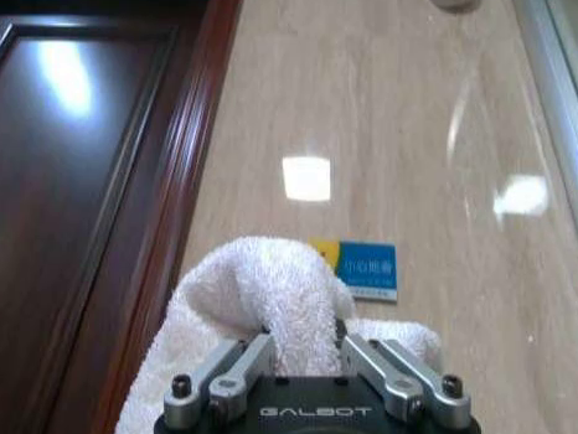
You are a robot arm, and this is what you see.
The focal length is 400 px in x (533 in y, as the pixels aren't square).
- Please tell me whether the surface at column 357, row 370 or the surface at column 311, row 300 is farther from the camera.
= surface at column 311, row 300
- Any idea how far the surface at column 357, row 370 is from the surface at column 241, row 263? Answer in millimeters. Just the number.
= 84
- So which is further, the surface at column 241, row 263 or the surface at column 316, row 389?
= surface at column 241, row 263
